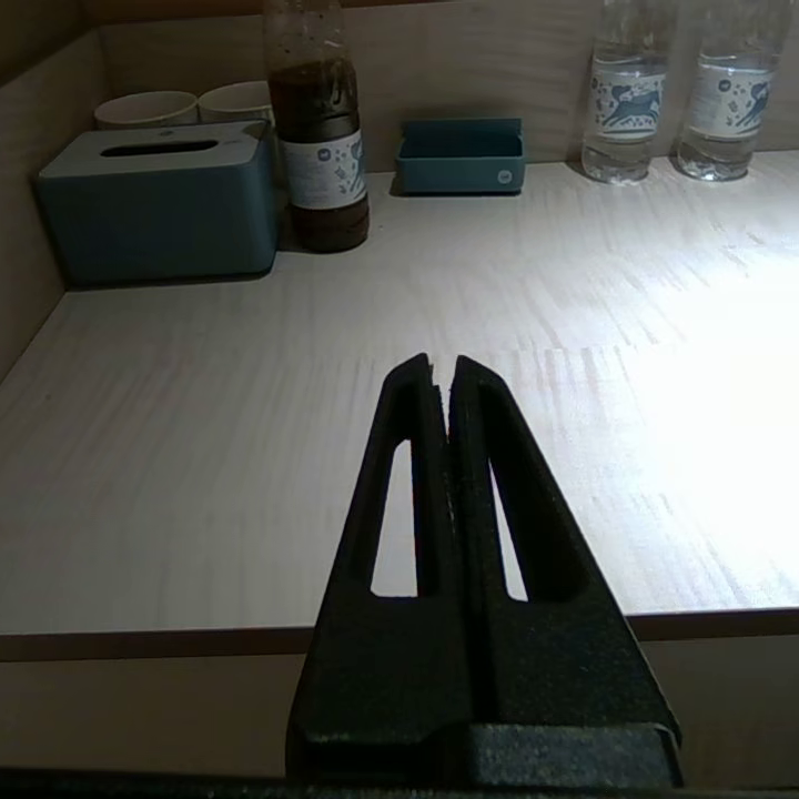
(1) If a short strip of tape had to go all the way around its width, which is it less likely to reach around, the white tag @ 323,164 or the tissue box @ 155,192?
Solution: the tissue box
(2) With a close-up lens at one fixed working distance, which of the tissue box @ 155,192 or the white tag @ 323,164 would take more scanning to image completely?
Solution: the tissue box
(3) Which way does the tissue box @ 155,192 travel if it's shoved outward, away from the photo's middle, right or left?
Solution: left
